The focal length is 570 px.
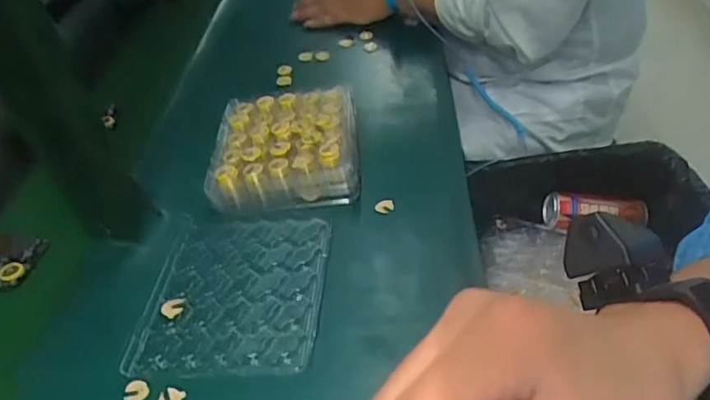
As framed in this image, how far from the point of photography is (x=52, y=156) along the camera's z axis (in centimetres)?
50.6

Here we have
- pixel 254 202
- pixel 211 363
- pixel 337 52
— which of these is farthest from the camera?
pixel 337 52

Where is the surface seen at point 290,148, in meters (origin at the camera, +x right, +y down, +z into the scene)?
(-0.062, -0.051, 0.586)

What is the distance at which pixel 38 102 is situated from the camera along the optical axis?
1.557ft

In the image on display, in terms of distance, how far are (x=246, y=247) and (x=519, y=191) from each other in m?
0.454

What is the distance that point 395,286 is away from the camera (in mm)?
488

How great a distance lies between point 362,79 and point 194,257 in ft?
1.161

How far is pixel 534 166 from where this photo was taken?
2.663 feet

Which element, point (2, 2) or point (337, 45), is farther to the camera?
point (337, 45)

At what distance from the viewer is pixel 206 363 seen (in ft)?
1.473

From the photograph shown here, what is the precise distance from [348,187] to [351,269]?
10.1 centimetres

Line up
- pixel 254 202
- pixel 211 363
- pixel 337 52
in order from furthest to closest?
pixel 337 52, pixel 254 202, pixel 211 363

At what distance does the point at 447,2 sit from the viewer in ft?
2.902

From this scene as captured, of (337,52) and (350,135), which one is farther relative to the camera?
(337,52)

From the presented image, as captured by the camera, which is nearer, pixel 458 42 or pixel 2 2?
pixel 2 2

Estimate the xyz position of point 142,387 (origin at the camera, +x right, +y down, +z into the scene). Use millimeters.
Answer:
(-157, 141, 445)

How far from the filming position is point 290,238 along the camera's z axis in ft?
1.771

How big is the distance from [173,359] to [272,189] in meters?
0.187

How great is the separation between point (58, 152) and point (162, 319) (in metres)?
0.163

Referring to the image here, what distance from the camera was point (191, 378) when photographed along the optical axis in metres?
0.442

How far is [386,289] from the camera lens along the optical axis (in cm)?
48.5

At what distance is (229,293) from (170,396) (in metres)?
0.097

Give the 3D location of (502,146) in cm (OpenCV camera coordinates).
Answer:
(23.0, -8.3, 87.2)
